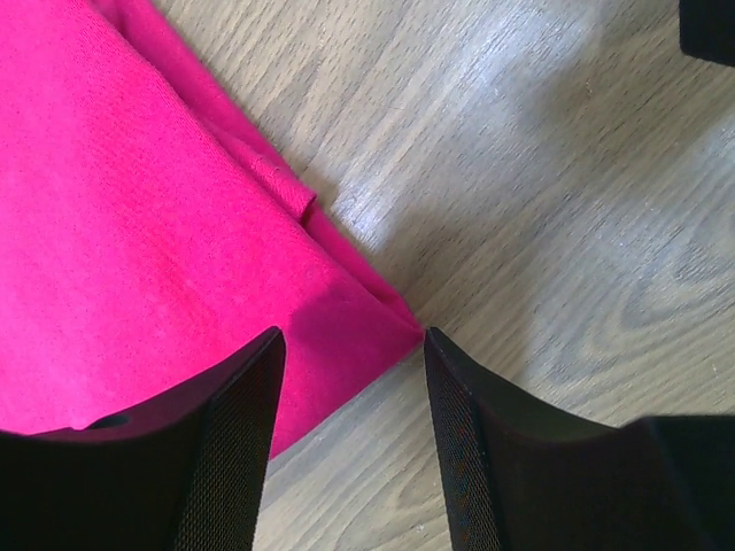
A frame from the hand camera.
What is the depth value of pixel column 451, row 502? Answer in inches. 3.7 inches
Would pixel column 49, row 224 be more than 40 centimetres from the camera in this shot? no
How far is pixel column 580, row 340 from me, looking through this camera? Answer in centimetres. 15.3 centimetres
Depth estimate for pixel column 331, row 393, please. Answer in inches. 6.7 inches
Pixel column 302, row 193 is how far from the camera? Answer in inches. 6.0 inches
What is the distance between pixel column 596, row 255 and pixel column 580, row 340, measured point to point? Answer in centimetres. 3.0 centimetres
